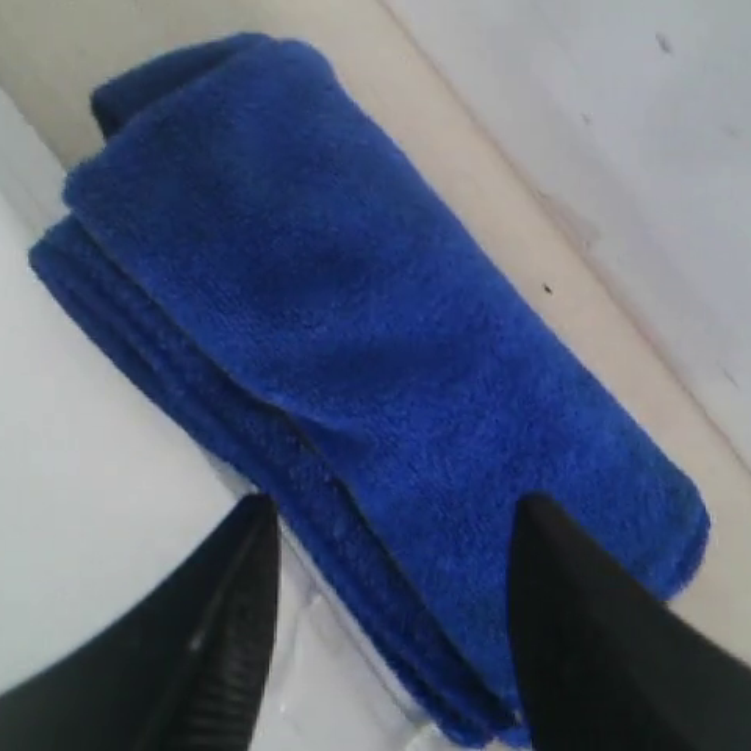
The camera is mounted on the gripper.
- am I lined up on the blue cloth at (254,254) to within 2 cm
True or false?
- False.
- By how much should the gripper move forward to bring its tips level with the blue cloth?
- Counting only the direction the gripper points, the blue cloth is ahead of the jaw tips by 5.1 cm.
